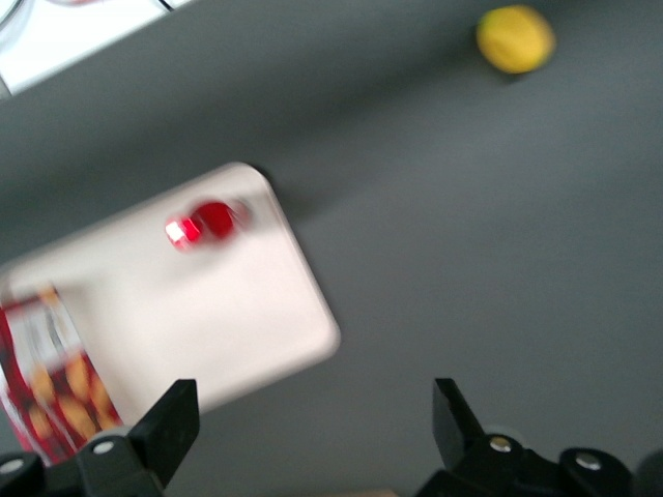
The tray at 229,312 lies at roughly 0.530 m from the camera.
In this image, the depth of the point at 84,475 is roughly 0.088 m.
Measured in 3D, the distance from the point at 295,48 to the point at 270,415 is 0.487 m.
